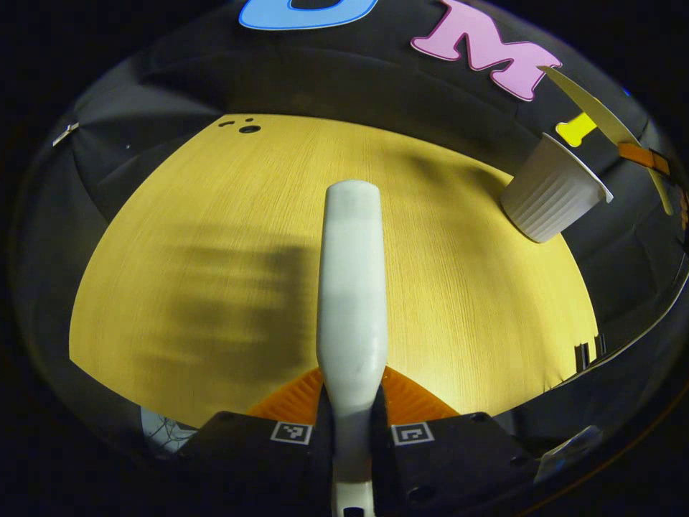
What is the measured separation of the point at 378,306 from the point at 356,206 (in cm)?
6.9

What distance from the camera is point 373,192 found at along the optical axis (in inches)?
5.71

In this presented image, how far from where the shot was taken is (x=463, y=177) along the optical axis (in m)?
0.479

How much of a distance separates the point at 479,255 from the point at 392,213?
6.45 inches

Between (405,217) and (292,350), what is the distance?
26.7 cm

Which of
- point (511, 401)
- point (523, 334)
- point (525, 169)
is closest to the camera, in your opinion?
point (511, 401)

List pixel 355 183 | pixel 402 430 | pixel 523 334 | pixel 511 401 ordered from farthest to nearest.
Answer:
1. pixel 523 334
2. pixel 511 401
3. pixel 355 183
4. pixel 402 430

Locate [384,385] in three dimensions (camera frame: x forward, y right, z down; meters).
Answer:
(0.109, 0.022, 0.081)

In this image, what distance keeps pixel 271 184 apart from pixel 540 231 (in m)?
0.545

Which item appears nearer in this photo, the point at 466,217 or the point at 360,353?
the point at 360,353

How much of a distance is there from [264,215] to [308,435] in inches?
11.39

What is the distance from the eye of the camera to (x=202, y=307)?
0.209 metres

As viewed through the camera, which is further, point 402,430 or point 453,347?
point 453,347

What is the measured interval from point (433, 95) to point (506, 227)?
1.316 ft

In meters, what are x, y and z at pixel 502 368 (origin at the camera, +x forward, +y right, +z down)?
(0.224, 0.216, 0.170)

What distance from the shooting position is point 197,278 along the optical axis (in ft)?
0.737

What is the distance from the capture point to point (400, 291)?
0.879ft

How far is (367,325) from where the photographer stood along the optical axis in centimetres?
10.6

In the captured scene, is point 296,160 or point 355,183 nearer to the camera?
point 355,183

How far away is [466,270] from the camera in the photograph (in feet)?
1.012

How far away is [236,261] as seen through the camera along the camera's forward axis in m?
0.249

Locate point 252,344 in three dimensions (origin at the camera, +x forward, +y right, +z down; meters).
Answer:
(0.200, -0.092, 0.096)

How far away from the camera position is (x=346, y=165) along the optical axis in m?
0.398
